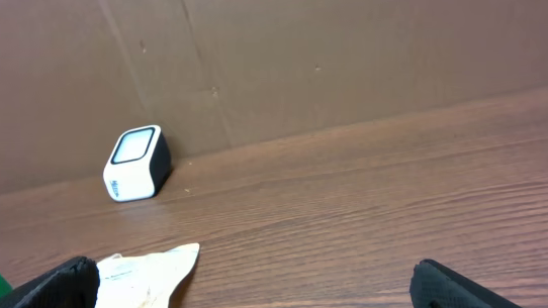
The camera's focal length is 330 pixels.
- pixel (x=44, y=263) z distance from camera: 448 millimetres
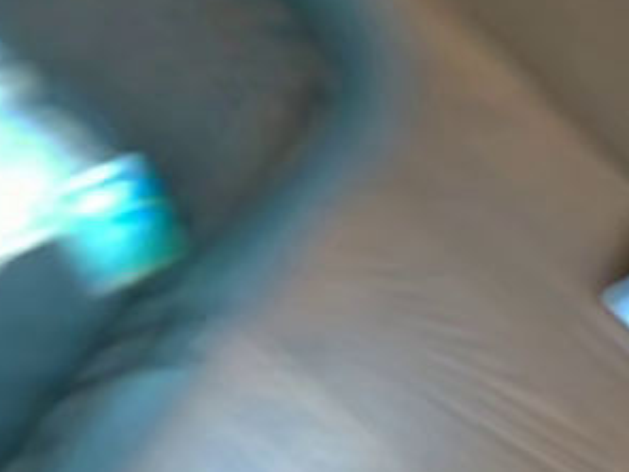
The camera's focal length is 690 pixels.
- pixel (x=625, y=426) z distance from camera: 597 millimetres
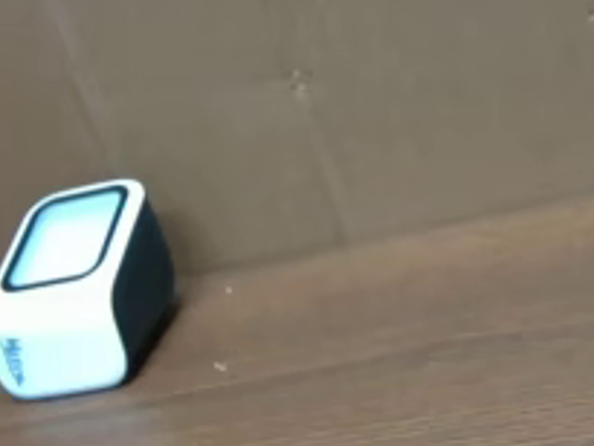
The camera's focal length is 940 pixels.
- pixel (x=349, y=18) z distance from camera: 596 millimetres
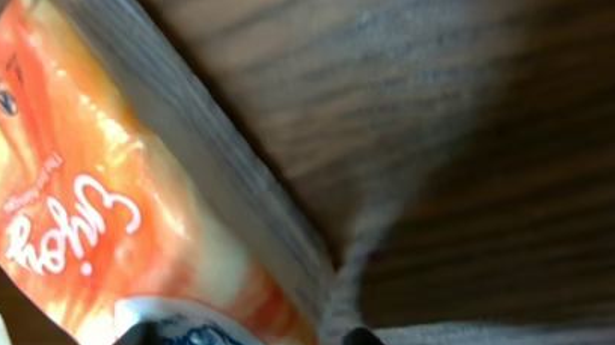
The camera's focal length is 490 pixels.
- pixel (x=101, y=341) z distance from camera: 91 millimetres
